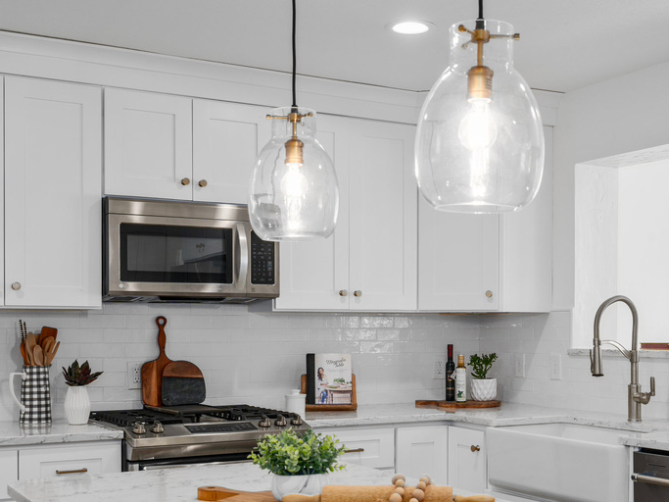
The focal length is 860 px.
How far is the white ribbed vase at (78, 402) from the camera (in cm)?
358.8
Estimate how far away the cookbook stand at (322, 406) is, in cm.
435.9
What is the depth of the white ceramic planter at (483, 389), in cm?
462.5
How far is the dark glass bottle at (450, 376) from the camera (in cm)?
470.3
